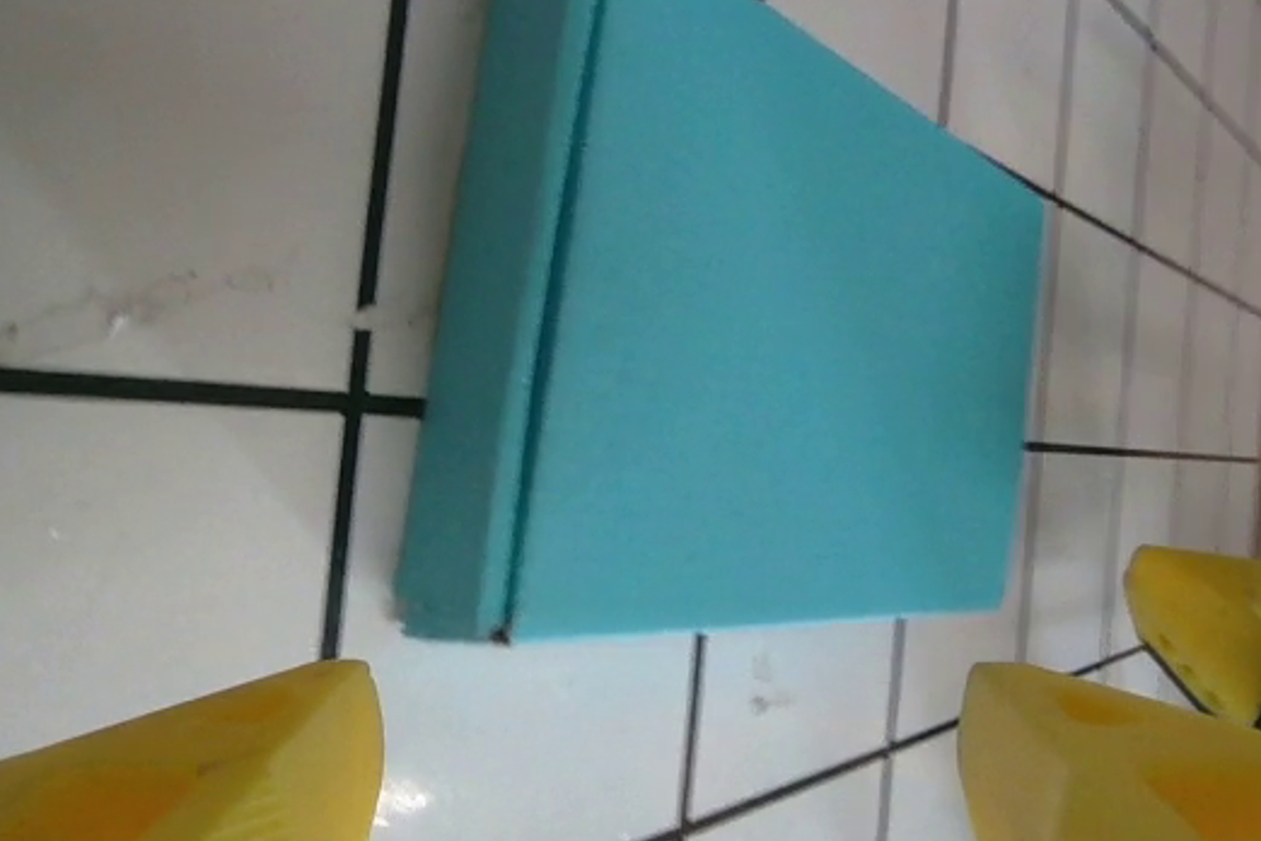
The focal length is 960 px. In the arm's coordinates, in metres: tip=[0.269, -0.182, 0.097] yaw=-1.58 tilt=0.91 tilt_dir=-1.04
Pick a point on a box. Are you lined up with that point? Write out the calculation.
Box: pixel (754, 305)
Spot straight below the gripper: (255, 553)
Error right in the image: about 0.093 m
Error up in the image: about 0.041 m
Image right, in the arm's axes = (cos(yaw), sin(yaw)) = (cos(-1.58), sin(-1.58)) = (-0.009, -1.000)
Image up, in the arm's axes = (-sin(yaw), cos(yaw)) = (1.000, -0.009)
Move = error right * image right + error up * image up = 0.093 * (-0.009, -1.000) + 0.041 * (1.000, -0.009) = (0.040, -0.093) m
New position = tip + move = (0.269, -0.182) + (0.040, -0.093) = (0.309, -0.275) m
Distance to move = sqrt(0.040^2 + (-0.093)^2) = 0.101 m
Lined up (within 0.02 m)? 0.101 >= 0.02, so no
